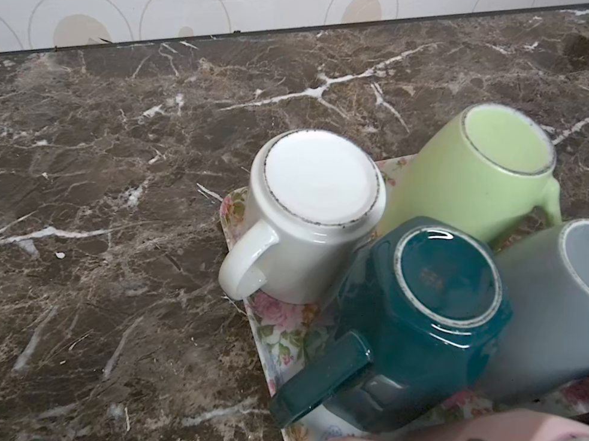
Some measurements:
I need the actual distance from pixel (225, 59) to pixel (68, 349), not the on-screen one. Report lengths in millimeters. 301 mm
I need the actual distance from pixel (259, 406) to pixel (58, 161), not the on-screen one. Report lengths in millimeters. 238 mm
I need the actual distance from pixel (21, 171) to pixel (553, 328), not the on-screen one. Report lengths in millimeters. 368 mm
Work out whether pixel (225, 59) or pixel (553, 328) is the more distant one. pixel (225, 59)
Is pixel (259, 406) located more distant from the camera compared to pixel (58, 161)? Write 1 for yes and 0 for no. 0
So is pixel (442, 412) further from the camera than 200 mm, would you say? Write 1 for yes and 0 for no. 1
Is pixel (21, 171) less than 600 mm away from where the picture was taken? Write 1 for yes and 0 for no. 1
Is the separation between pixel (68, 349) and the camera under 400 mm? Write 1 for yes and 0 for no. 1
